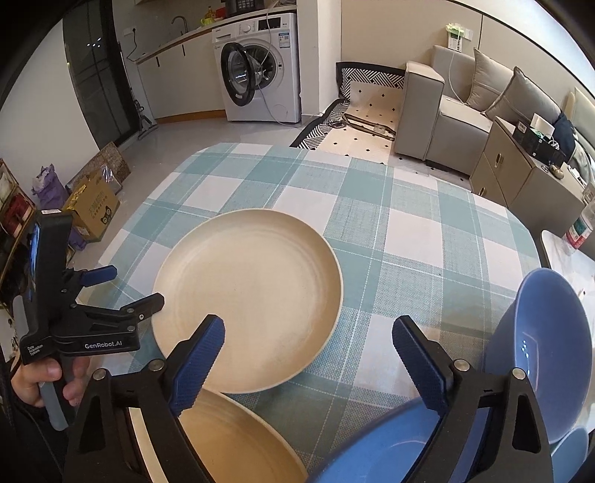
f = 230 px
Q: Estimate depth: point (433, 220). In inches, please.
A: The distance from the camera to point (433, 220) is 10.9 inches.
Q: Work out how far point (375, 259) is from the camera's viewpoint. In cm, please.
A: In this image, the depth of point (375, 259) is roughly 24.5 centimetres.
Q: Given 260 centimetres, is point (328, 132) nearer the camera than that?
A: Yep
